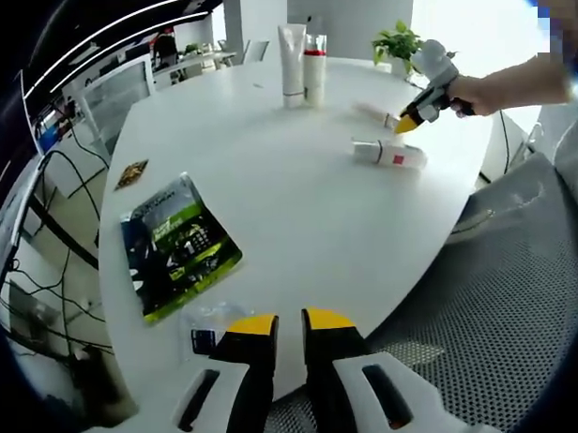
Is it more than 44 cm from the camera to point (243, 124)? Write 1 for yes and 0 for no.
0
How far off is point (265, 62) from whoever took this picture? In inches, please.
33.4 in
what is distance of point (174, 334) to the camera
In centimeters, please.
12.6 cm
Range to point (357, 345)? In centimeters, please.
6.6 cm
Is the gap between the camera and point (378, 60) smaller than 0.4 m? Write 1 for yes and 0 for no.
0
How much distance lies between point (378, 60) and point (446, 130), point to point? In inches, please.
35.9 in
